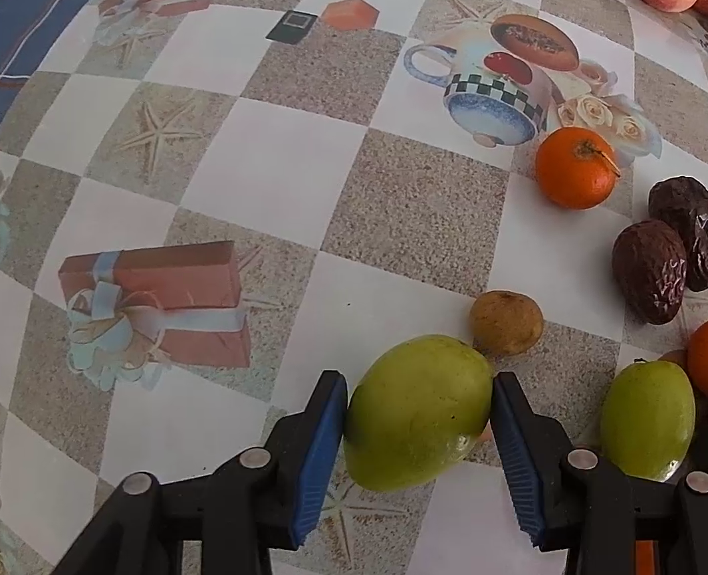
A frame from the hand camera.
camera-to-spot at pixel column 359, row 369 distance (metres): 0.149
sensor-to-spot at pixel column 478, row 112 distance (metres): 0.174
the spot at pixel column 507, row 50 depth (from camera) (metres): 0.181
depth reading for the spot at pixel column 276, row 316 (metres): 0.154
